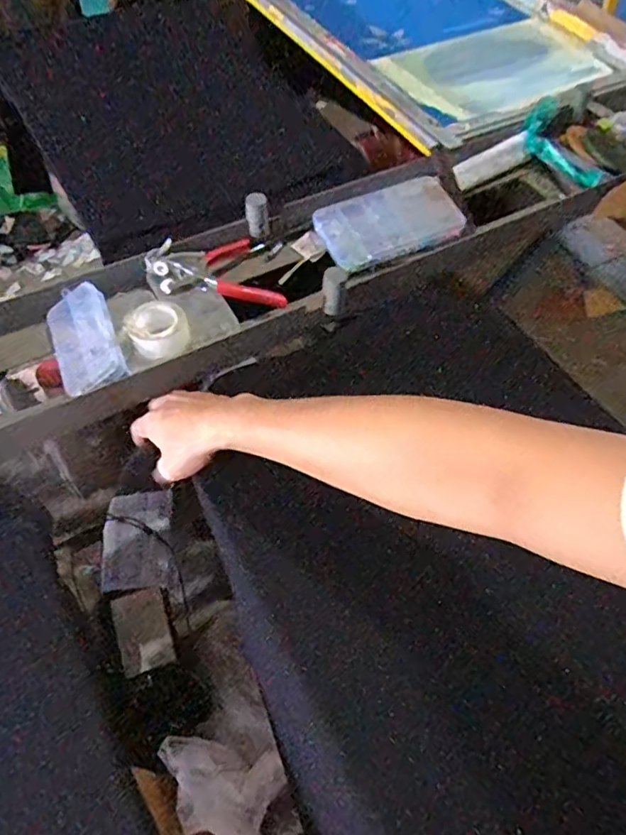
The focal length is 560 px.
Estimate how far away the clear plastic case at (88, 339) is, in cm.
61.4
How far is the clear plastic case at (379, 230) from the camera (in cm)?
73.9
